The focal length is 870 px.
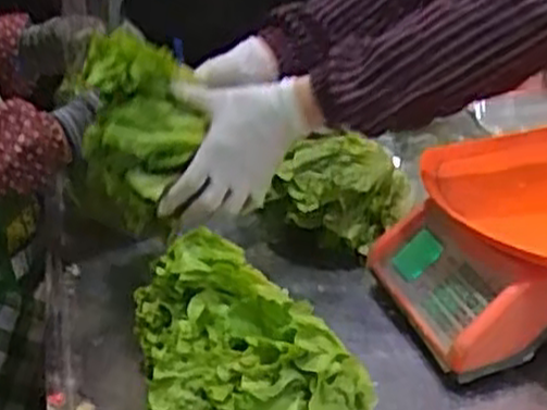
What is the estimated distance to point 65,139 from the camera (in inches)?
40.20

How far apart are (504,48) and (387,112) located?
129 millimetres

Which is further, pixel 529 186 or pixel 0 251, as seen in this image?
pixel 0 251

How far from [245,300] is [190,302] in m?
0.06

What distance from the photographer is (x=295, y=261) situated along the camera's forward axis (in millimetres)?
1070

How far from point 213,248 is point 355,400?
0.24m

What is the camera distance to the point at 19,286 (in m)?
1.18

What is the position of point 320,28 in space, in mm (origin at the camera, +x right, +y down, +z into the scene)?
(56, -208, 1032)

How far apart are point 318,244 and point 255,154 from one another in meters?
0.18

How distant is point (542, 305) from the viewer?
2.492 ft

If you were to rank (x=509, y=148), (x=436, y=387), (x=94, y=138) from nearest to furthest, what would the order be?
1. (x=436, y=387)
2. (x=94, y=138)
3. (x=509, y=148)

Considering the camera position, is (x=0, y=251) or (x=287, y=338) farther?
(x=0, y=251)

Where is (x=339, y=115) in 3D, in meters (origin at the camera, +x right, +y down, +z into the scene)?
(0.066, -0.088, 0.856)

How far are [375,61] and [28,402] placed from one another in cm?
73.5

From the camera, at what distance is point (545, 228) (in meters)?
0.81

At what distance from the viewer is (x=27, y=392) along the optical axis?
4.031ft

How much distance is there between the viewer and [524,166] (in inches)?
36.47

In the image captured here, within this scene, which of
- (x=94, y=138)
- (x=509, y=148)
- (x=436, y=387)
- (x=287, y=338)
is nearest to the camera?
(x=287, y=338)

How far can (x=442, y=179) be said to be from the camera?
37.16 inches

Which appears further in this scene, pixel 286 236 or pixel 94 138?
pixel 286 236

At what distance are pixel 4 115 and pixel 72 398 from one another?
1.125 ft

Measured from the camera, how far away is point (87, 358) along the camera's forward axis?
0.95 m

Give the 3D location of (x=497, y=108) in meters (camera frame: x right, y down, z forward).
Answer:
(0.337, -0.146, 1.297)
